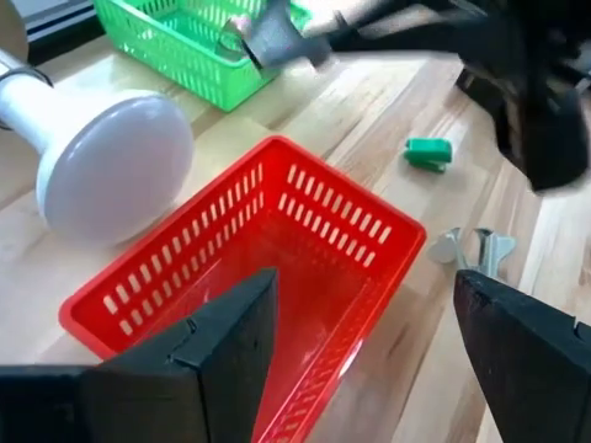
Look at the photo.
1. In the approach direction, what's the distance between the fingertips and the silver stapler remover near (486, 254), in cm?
Roughly 16.2 cm
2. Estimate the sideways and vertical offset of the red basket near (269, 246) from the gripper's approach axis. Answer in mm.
54 mm left, 50 mm down
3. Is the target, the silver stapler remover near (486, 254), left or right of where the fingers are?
Right
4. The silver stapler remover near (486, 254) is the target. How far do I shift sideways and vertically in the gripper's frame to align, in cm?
9.9 cm right, 6.1 cm down
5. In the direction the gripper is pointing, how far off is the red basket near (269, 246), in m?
Roughly 0.150 m
